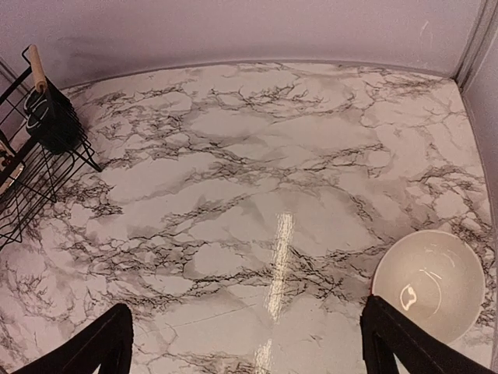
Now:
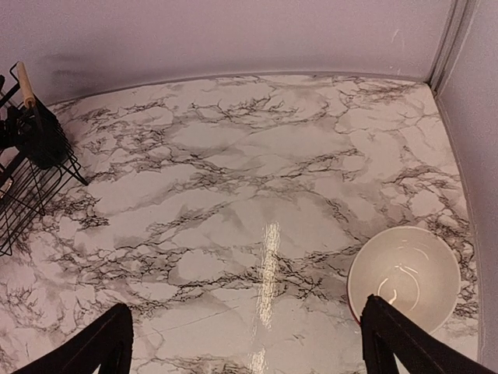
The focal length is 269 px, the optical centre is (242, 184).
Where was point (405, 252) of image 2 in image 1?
[431, 256]
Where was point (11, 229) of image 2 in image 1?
[21, 215]
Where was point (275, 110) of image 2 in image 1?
[299, 99]
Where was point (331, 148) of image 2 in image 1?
[356, 142]
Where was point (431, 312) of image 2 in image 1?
[452, 321]
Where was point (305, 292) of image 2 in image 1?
[325, 292]
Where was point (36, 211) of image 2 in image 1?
[48, 198]
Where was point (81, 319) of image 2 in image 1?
[91, 309]
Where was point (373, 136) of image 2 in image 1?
[399, 132]
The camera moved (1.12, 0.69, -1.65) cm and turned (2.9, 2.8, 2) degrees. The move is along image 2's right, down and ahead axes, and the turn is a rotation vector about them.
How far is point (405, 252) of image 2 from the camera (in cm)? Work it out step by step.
Match in image 1: (431, 256)
Lens distortion: too large to triangulate
Depth by eye ≈ 24.6 cm
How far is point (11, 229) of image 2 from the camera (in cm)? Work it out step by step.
Match in image 1: (21, 215)
Lens distortion: too large to triangulate
Depth by eye ≈ 43.0 cm
